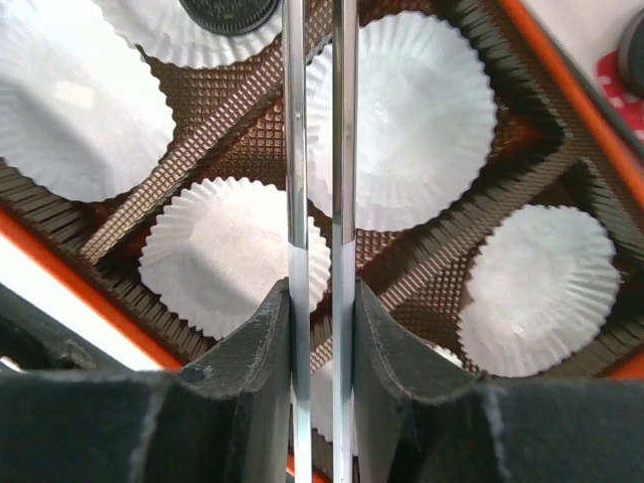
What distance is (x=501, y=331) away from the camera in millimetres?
238

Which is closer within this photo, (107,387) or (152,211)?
(107,387)

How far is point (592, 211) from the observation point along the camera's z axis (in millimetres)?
210

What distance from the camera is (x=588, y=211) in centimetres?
21.5

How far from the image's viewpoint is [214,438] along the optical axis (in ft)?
0.160

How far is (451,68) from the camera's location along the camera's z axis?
19.6 cm

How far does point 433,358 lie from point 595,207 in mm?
165

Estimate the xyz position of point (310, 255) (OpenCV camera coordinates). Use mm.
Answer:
(-6, 7, 218)

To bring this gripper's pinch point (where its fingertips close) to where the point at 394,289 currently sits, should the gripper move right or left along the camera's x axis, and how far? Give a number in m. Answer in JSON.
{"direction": "right", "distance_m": 0.032}

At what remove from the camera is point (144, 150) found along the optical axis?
0.205m

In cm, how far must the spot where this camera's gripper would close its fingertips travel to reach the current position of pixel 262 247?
8.1

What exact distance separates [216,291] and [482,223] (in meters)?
0.136

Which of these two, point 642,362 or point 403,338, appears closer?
point 403,338

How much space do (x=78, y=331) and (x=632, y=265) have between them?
0.301 m

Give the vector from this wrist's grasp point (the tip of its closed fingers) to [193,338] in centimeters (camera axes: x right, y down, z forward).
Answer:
(-6.3, 3.0, 6.2)

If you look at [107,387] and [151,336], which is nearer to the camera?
[107,387]

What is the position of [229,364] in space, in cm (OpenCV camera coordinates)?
(-1.7, 2.3, 8.1)

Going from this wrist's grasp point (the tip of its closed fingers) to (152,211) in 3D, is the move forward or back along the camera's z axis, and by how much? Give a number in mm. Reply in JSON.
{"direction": "forward", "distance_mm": 43}

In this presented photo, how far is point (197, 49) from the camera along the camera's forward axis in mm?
189

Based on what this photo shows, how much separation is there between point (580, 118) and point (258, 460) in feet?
0.545

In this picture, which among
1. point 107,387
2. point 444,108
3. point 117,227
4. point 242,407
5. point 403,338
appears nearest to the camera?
point 107,387

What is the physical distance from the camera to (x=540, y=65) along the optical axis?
0.159 metres

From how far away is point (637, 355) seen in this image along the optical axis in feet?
0.668

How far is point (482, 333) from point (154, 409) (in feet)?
0.715

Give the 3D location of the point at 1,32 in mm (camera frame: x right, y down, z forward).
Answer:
(-136, -89, 184)

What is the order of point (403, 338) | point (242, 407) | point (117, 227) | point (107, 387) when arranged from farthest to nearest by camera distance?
1. point (117, 227)
2. point (403, 338)
3. point (242, 407)
4. point (107, 387)

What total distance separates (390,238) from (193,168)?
3.95 inches
